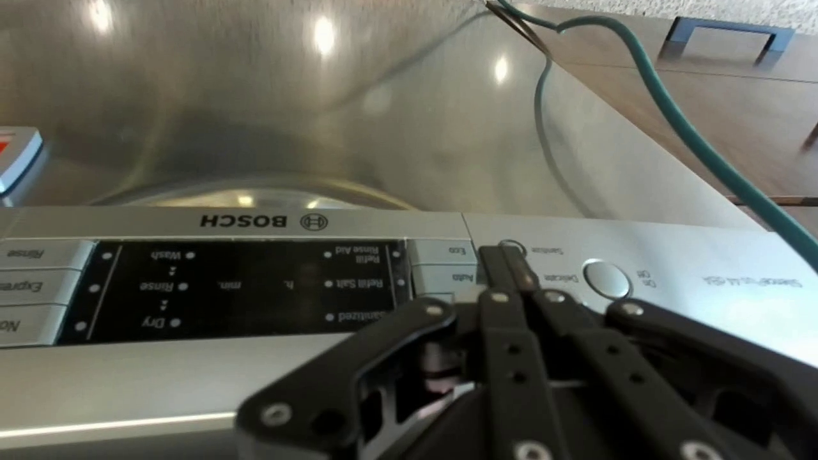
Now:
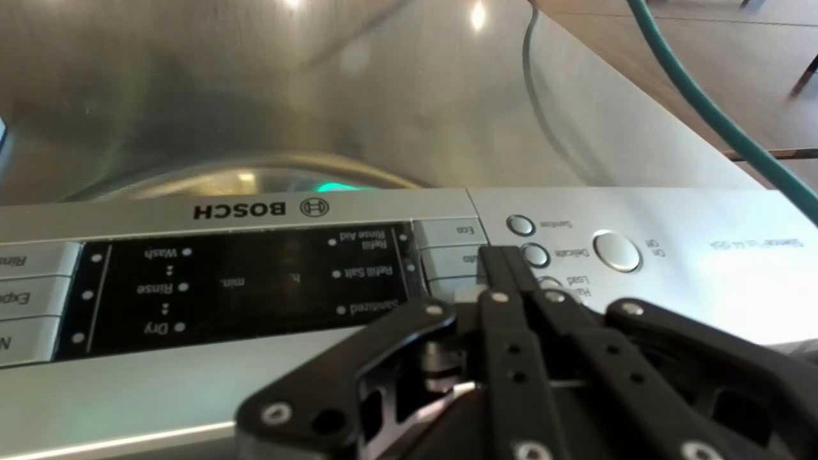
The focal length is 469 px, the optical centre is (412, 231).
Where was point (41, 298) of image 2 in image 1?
[51, 288]
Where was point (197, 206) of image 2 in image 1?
[205, 215]
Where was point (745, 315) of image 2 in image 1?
hidden
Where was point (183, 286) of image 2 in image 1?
[182, 286]
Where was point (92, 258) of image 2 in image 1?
[103, 256]
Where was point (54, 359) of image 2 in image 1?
[56, 343]
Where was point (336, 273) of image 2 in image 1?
[328, 283]
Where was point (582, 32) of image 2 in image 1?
[592, 82]
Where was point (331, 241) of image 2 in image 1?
[326, 254]
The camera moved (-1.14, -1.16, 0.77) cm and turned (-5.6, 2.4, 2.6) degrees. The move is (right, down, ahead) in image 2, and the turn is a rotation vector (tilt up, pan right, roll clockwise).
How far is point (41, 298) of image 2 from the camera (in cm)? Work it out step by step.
Same point in image 1: (51, 288)
Lens distortion: small
Without the rotation = (51, 288) rotated by (5.6, -2.4, -2.6) degrees = (24, 260)
Shift in y = 260 − 298 = -38 px
Pixels from centre = 260 − 231 = 29 px
Depth = (focal length × move down − pixels from centre × move ahead) / shift = (469 × (-1.16) − 29 × 0.77) / (-38) = (-544.04 − 22.33) / (-38) = -566.37 / (-38) = 14.9 cm
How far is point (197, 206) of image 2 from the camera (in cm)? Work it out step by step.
Same point in image 1: (205, 215)
Lens distortion: small
Without the rotation = (205, 215) rotated by (5.6, -2.4, -2.6) degrees = (178, 178)
Shift in y = 178 − 206 = -28 px
Pixels from centre = 178 − 231 = -53 px
Depth = (focal length × move down − pixels from centre × move ahead) / shift = (469 × (-1.16) − (-53) × 0.77) / (-28) = (-544.04 − (-40.81)) / (-28) = -503.23 / (-28) = 18.0 cm
